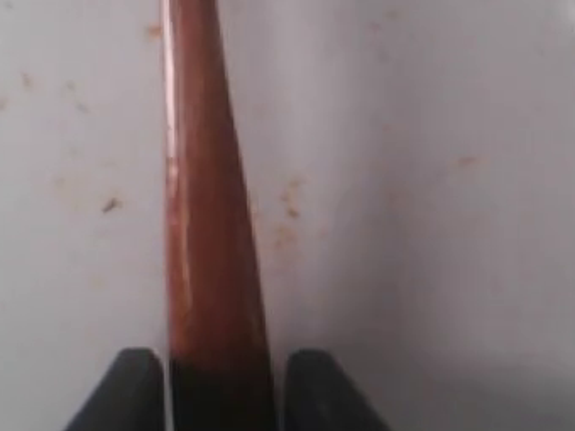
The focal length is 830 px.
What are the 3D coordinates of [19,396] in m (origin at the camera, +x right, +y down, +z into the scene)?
(-0.042, 0.028, 0.127)

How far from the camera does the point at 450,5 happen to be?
125 mm

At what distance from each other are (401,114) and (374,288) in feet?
0.085

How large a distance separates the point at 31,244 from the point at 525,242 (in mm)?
74

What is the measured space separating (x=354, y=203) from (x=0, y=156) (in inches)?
2.17

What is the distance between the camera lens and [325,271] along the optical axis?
12.4 centimetres

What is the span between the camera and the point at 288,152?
4.91 inches

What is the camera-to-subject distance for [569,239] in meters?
0.124

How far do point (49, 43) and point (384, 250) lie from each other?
2.38 inches

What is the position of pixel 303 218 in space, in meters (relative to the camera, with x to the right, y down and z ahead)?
(0.002, 0.001, 0.125)

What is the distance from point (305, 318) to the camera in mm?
124

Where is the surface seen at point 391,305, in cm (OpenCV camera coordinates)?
(1.5, 1.3, 12.4)

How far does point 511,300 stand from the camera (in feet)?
0.408

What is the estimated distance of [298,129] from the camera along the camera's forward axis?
12.5 centimetres

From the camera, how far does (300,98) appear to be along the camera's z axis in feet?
0.410

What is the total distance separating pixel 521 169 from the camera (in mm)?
125
